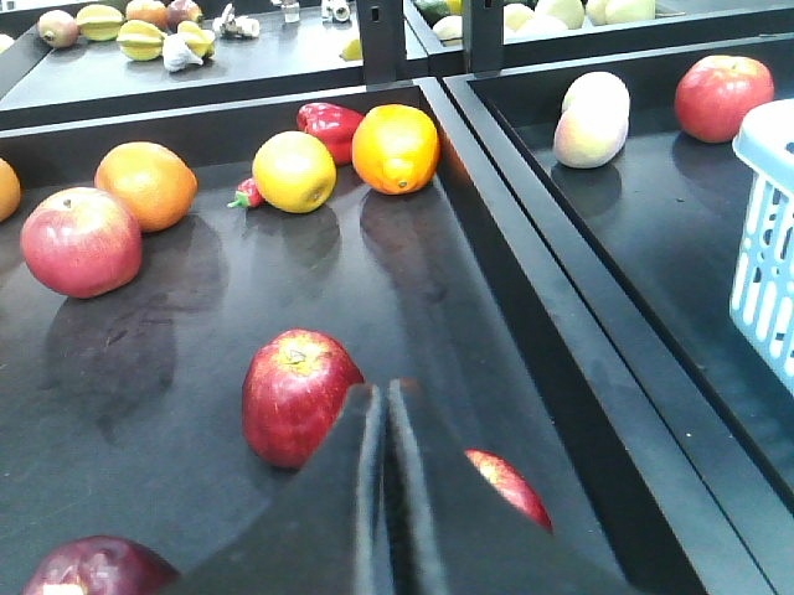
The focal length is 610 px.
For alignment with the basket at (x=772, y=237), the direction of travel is right.
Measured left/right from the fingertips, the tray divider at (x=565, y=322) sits 0.12 m right.
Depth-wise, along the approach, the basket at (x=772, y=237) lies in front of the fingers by 0.26 m.
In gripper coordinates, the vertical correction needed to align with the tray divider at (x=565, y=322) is 0.09 m down.
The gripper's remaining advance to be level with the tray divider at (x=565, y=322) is 0.23 m.
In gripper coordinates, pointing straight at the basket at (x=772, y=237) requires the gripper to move down.
